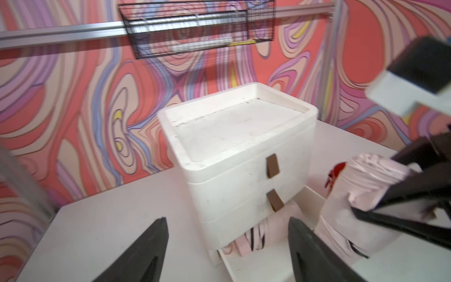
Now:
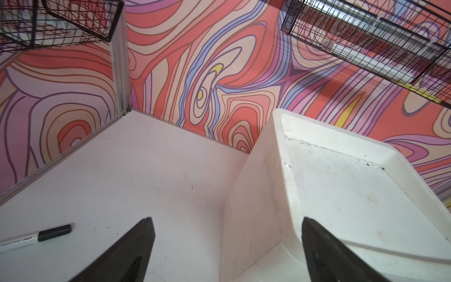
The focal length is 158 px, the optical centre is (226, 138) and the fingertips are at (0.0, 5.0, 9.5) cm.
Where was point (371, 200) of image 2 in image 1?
[247, 120]
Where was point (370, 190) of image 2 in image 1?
[247, 115]
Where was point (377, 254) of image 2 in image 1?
[242, 143]
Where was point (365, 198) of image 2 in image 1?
[243, 121]
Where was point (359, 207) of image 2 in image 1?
[237, 128]
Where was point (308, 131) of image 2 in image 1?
[195, 109]
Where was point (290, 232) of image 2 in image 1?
[184, 171]
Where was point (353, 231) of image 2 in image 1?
[231, 142]
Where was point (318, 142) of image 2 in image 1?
[207, 111]
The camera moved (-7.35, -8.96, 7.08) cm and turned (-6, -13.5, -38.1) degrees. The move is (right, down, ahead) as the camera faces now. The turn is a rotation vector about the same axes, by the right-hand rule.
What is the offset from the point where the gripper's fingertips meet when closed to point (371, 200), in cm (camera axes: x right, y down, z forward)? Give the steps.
In image 1: (247, 120)
Lens distortion: small
Without the rotation = (247, 120) rotated by (6, 13.5, 38.1) degrees = (298, 133)
Shift in x = 298 - 371 = -73 px
Pixels from centre = 298 - 226 = 72 px
Depth = (focal length * move right - pixels from centre * move ahead) / shift = (158 * (-7.35) - 72 * 7.08) / (-73) = (-1161.3 - 509.76) / (-73) = -1671.06 / (-73) = 22.9 cm
Right of the camera ~ 21.2 cm
Down from the camera ~ 8.4 cm
From the fingertips = (right, down, depth) - fingertips = (21.2, 8.4, 22.9) - (0.0, 5.0, 9.5) = (21.2, 3.4, 13.4) cm
Between the fingers? no
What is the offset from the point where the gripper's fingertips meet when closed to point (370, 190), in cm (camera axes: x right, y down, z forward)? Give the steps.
In image 1: (247, 115)
Lens distortion: small
Without the rotation = (247, 115) rotated by (6, 13.5, 38.1) degrees = (301, 129)
Shift in x = 301 - 370 = -69 px
Pixels from centre = 301 - 226 = 75 px
Depth = (focal length * move right - pixels from centre * move ahead) / shift = (158 * (-7.35) - 75 * 7.08) / (-69) = (-1161.3 - 531) / (-69) = -1692.3 / (-69) = 24.5 cm
Right of the camera ~ 22.4 cm
Down from the camera ~ 7.5 cm
From the fingertips = (right, down, depth) - fingertips = (22.4, 7.5, 24.5) - (0.0, 5.0, 9.5) = (22.4, 2.5, 15.0) cm
Between the fingers? no
